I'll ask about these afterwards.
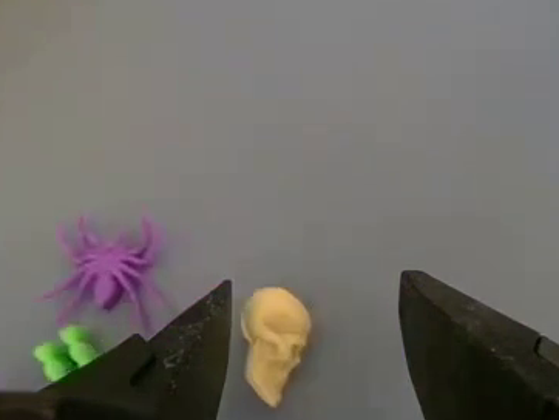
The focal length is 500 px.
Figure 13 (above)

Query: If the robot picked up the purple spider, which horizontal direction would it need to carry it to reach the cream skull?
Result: right
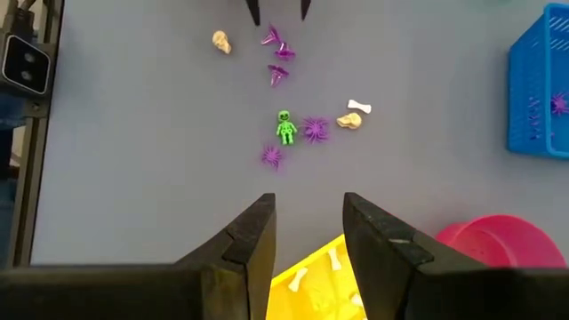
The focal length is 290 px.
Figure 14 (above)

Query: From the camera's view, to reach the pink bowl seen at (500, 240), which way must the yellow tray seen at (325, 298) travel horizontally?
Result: right
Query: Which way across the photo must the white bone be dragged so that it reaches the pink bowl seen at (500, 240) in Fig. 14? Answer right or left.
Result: right
